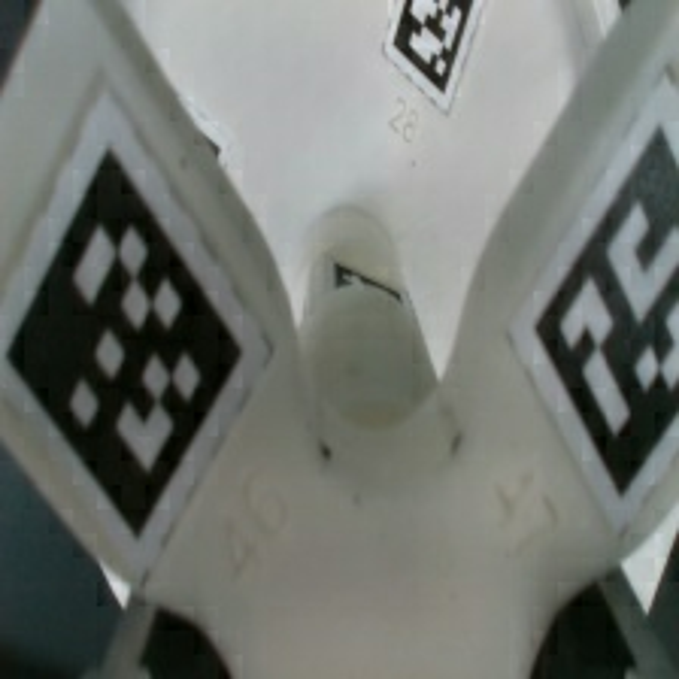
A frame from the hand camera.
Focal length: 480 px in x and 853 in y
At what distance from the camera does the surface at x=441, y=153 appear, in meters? 0.164 meters
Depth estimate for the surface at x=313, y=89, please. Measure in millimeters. 158 millimeters
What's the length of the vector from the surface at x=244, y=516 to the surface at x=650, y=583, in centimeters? 16.6 centimeters
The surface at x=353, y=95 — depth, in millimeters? 159 millimeters
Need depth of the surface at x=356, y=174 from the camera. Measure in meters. 0.164 meters
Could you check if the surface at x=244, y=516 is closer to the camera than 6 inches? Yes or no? yes
